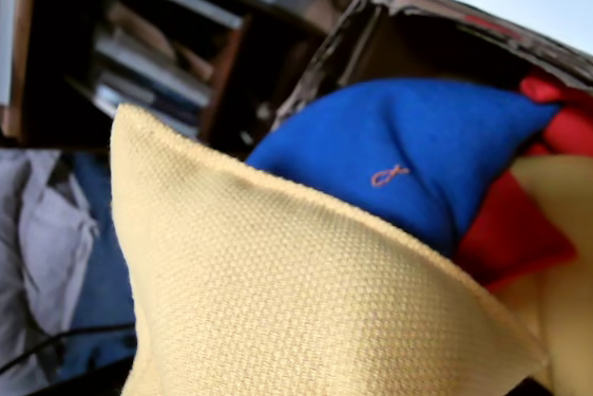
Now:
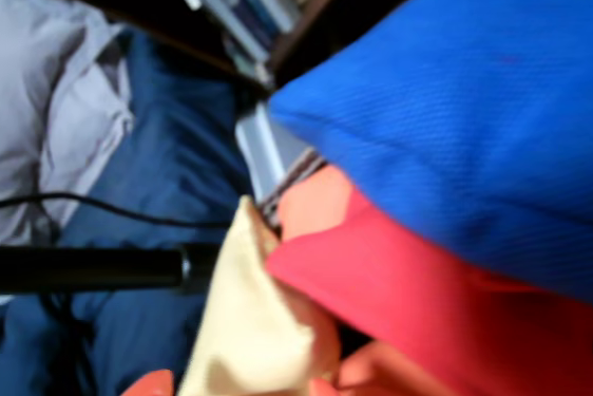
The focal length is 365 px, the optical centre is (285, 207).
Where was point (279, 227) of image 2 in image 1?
hidden
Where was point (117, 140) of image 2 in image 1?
[89, 246]
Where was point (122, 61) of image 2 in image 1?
[71, 176]
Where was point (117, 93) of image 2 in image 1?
[75, 205]
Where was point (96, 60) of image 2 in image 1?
[47, 184]
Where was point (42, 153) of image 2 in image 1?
[25, 280]
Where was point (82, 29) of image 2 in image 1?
[27, 162]
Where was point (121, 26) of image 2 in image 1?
[61, 146]
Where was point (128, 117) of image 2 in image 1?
[92, 224]
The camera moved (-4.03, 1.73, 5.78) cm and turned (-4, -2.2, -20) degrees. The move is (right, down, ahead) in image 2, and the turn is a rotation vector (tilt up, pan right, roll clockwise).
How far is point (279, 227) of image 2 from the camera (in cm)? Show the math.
Match in image 1: hidden, so can't triangulate
Depth by eye ≈ 15.1 cm
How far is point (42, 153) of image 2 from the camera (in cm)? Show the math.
Match in image 1: (25, 280)
Lens distortion: small
Without the rotation = (25, 280) rotated by (4, 2.2, 20) degrees = (41, 165)
Disparity in y = 165 − 153 = 12 px
Pixels from centre = 165 − 207 = -42 px
Depth = (focal length × move down − pixels from centre × move ahead) ÷ disparity = (365 × 1.73 − (-42) × 5.78) ÷ 12 = (631.45 − (-242.76)) ÷ 12 = 874.21 ÷ 12 = 72.9 cm
